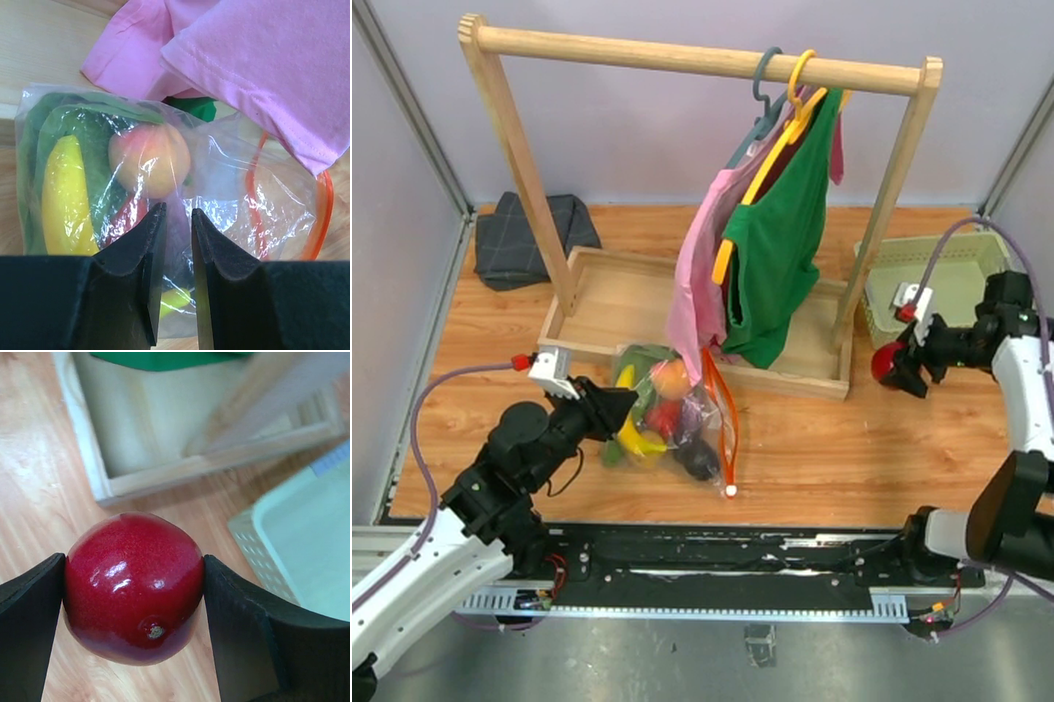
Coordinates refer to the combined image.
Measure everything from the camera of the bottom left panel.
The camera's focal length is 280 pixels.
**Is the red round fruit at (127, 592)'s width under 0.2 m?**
Yes

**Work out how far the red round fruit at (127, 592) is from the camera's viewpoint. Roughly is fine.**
11 cm

